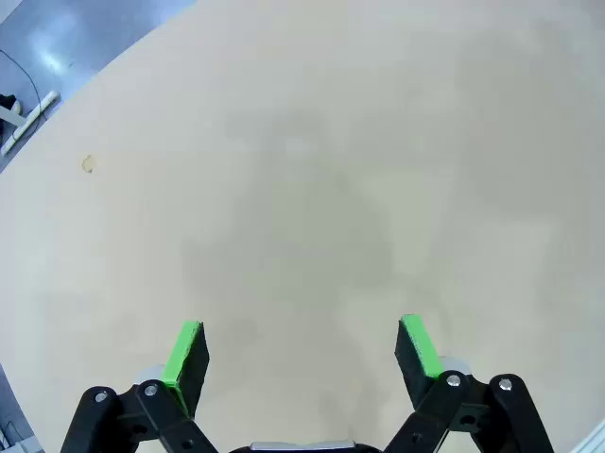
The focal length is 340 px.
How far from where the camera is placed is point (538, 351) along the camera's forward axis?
8.83 inches

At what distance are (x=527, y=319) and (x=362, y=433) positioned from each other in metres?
0.160

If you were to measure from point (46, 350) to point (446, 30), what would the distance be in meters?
0.509

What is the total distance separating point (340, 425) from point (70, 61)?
2059 millimetres

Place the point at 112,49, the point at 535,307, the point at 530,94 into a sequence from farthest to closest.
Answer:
the point at 112,49, the point at 530,94, the point at 535,307

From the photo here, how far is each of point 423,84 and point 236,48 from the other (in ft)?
0.565

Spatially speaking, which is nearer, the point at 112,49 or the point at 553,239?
the point at 553,239

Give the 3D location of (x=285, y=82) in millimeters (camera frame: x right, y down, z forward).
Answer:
(-13, -128, 274)

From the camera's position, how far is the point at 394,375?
0.236 m

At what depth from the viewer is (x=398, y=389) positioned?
9.24 inches

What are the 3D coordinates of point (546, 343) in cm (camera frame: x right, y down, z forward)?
(20.5, 9.2, 22.4)

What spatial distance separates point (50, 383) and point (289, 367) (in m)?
0.261

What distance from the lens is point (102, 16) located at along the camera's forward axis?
4.664 feet

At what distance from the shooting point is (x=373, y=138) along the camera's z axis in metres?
0.260

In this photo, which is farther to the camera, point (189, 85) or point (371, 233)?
point (189, 85)

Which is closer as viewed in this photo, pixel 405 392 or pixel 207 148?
pixel 405 392

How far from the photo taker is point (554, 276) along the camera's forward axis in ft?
0.755

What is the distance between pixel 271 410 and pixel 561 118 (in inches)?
14.35

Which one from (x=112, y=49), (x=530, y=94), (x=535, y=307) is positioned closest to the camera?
(x=535, y=307)

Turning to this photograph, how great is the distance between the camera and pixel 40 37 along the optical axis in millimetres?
1487

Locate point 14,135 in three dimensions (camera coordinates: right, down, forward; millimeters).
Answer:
(-1566, -533, 1343)

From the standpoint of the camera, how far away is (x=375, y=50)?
0.883ft

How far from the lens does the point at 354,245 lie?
9.89 inches
